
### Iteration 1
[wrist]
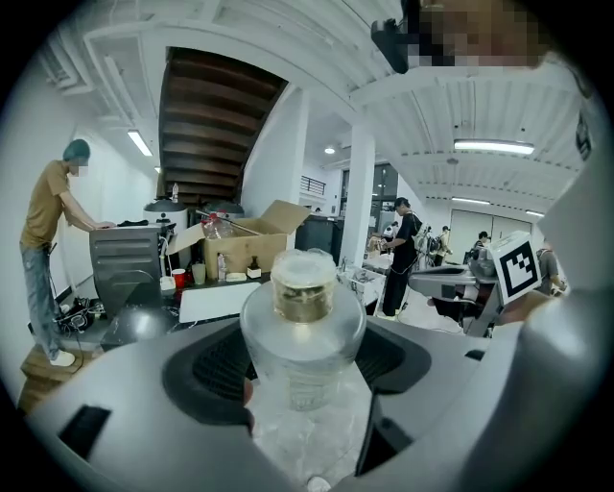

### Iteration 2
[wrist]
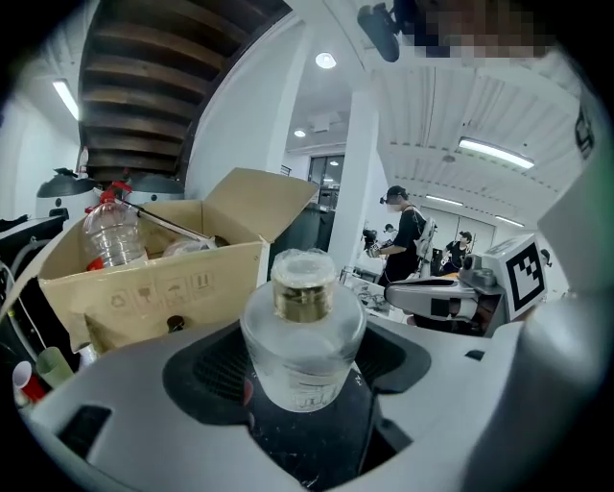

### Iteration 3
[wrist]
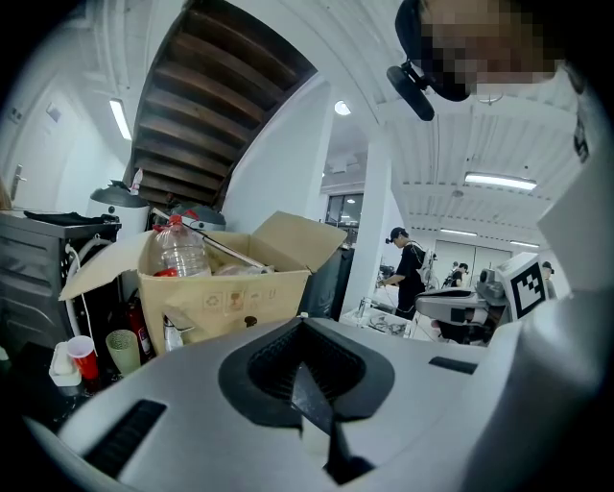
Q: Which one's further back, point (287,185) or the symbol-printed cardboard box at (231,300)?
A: Point (287,185).
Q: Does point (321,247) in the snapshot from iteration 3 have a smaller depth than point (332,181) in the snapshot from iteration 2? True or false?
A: True.
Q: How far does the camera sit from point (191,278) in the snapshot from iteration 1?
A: 0.737 metres.
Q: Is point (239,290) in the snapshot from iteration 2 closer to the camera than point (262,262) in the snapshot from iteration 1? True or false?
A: True.
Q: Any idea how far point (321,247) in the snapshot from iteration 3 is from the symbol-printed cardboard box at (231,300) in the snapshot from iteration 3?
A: 0.424 metres.
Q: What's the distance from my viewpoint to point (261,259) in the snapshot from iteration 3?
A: 0.821 metres.
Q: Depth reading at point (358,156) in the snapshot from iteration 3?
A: 4.852 metres.
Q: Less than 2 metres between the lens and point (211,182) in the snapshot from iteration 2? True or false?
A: True.
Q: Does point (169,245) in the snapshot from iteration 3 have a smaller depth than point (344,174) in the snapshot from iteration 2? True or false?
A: True.
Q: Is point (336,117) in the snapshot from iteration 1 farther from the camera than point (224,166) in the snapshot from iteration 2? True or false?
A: True.
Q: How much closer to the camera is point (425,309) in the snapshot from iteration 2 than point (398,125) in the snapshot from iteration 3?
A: 1.192 metres.
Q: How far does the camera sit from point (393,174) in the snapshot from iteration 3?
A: 2.191 metres.
